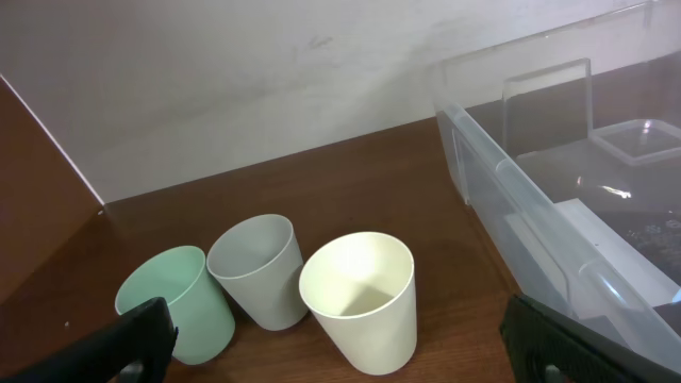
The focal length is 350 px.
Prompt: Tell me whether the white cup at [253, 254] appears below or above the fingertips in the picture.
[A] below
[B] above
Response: [B]

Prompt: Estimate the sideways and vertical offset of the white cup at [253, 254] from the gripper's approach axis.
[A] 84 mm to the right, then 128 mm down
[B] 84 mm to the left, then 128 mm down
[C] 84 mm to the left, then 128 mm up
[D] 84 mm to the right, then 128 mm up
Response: [B]

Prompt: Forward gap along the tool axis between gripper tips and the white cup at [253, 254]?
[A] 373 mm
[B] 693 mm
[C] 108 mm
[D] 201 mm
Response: [D]

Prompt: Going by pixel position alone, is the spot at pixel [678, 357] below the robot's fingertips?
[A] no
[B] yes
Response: [B]

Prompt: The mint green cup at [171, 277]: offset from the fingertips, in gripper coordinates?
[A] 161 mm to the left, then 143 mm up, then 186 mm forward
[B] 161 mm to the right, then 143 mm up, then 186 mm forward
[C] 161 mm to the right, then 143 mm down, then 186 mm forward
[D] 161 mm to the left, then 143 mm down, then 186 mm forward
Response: [D]

